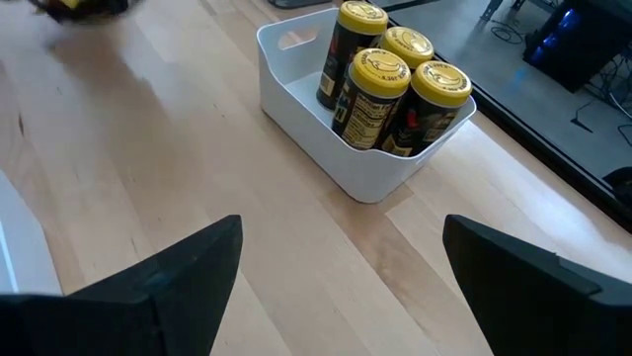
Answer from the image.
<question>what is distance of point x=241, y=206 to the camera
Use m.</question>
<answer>Around 0.28 metres.</answer>
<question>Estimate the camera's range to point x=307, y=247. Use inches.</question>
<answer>Maybe 11 inches.</answer>
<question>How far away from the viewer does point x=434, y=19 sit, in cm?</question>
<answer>262 centimetres, roughly.</answer>
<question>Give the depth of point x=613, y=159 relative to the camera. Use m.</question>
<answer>Roughly 1.93 metres from the viewpoint.</answer>
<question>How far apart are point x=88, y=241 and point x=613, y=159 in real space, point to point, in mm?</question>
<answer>The distance is about 2616 millimetres.</answer>
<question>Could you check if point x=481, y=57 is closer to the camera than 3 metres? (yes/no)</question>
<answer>Yes</answer>
